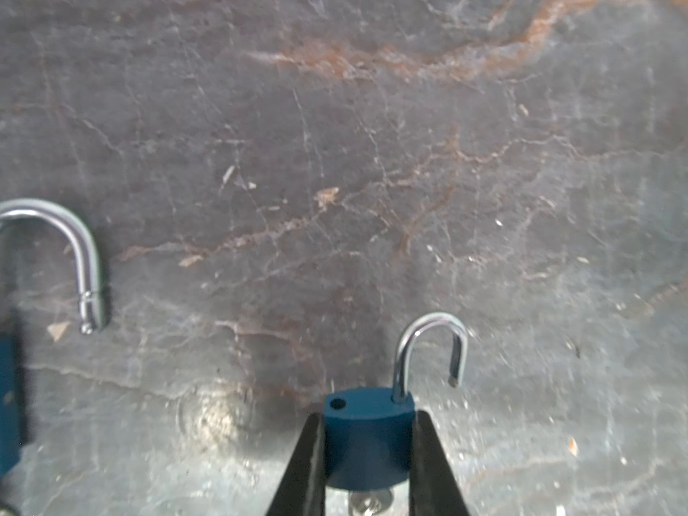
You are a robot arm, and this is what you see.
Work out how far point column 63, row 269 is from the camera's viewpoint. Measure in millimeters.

103 millimeters.

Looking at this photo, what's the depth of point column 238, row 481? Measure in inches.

4.5 inches.

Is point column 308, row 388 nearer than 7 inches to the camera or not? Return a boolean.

True

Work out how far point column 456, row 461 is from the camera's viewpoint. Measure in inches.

4.8 inches.

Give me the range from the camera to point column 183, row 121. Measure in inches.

4.0 inches.

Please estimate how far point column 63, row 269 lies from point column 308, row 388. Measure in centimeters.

8.2 centimeters.

